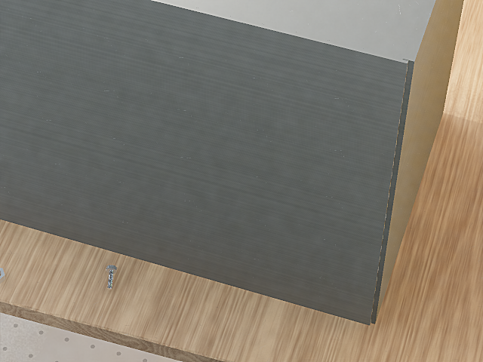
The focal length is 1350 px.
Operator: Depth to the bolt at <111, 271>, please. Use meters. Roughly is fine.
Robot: 1.5 meters
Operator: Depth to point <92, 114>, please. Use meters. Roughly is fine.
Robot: 1.3 meters
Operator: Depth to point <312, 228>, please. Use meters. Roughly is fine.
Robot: 1.3 meters
